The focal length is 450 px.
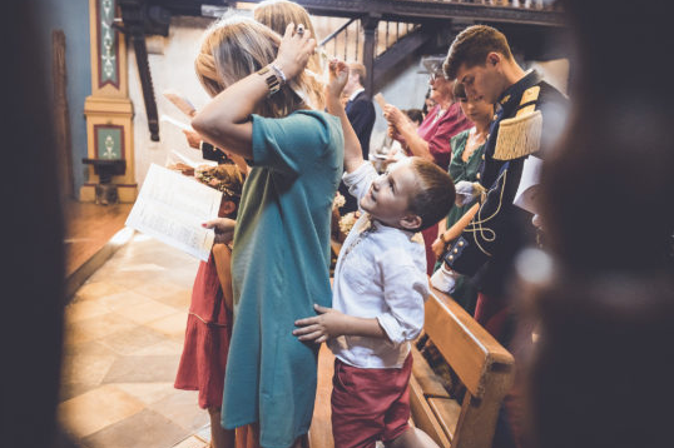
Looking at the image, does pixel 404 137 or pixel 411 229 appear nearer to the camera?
pixel 411 229

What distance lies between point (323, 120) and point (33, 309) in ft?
3.07

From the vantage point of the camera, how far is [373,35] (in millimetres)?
6676

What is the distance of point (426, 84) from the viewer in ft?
25.9

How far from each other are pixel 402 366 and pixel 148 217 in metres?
0.86

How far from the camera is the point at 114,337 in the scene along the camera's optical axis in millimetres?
3073

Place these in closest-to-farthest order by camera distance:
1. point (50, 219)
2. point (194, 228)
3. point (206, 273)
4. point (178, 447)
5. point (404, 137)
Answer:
point (50, 219) → point (194, 228) → point (206, 273) → point (178, 447) → point (404, 137)

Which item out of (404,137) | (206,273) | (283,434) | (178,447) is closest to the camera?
(283,434)

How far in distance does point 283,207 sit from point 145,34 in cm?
724

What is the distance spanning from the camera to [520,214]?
5.50 feet

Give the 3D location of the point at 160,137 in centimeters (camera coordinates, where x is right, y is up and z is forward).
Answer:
(-292, 145, 743)

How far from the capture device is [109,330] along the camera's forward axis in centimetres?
315

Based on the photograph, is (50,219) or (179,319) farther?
(179,319)

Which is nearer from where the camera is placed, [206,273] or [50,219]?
[50,219]

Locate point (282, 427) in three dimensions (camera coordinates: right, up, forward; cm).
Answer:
(-13, -48, 108)

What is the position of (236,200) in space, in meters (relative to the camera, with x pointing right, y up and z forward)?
(-0.36, 0.08, 1.60)

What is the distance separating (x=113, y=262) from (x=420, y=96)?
5660 millimetres

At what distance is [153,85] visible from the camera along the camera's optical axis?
7212 millimetres

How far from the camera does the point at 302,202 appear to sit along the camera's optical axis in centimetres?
110

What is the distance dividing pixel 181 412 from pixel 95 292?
202cm

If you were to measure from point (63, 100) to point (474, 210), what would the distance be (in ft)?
20.7

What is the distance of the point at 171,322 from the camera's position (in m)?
3.34

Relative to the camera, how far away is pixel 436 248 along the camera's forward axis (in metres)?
2.08
